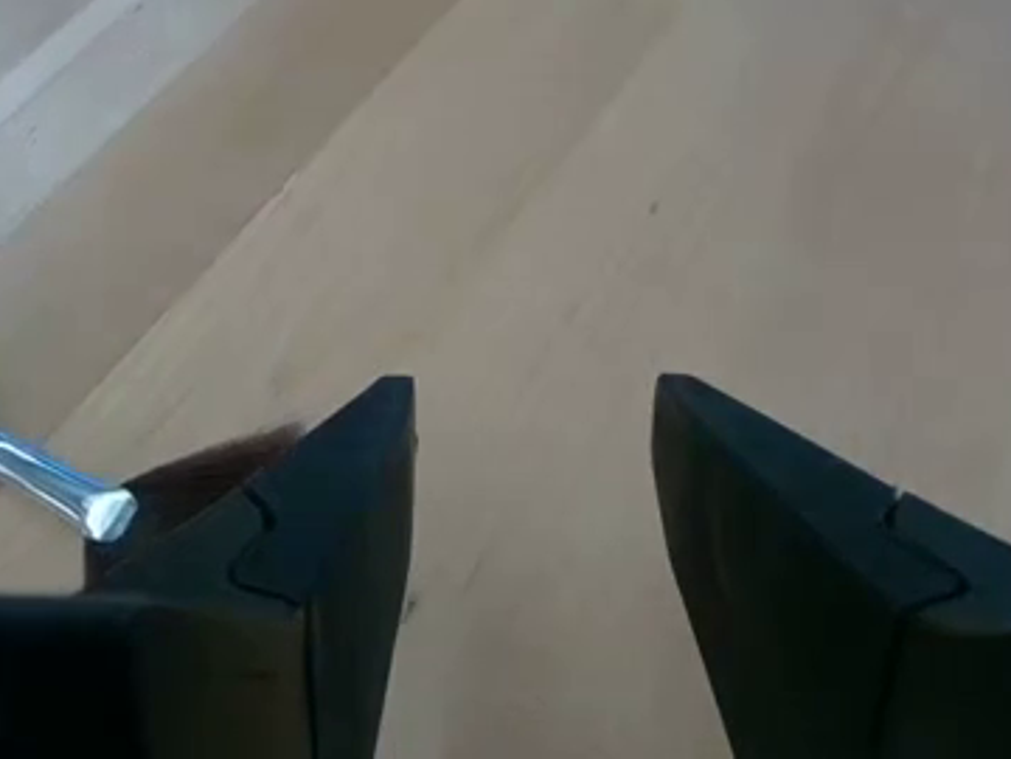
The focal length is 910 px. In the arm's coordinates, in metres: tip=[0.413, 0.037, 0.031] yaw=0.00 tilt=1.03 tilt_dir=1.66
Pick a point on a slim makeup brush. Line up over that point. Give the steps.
Slim makeup brush: pixel (85, 493)
Going straight down, the gripper lands at: (528, 537)
Offset right in the image ≈ -0.074 m
Offset up in the image ≈ 0.012 m
Image right, in the arm's axes = (cos(yaw), sin(yaw)) = (cos(0.00), sin(0.00)) = (1.000, 0.000)
Image up, in the arm's axes = (-sin(yaw), cos(yaw)) = (0.000, 1.000)
Move = offset right × image right + offset up × image up = -0.074 × (1.000, 0.000) + 0.012 × (0.000, 1.000) = (-0.074, 0.012) m
Target = tip + move = (0.413, 0.037) + (-0.074, 0.012) = (0.339, 0.049) m
Length of the move = √((-0.074)² + 0.012²) = 0.075 m
Lined up before the move (within 0.02 m)? 0.075 ≥ 0.02, so no
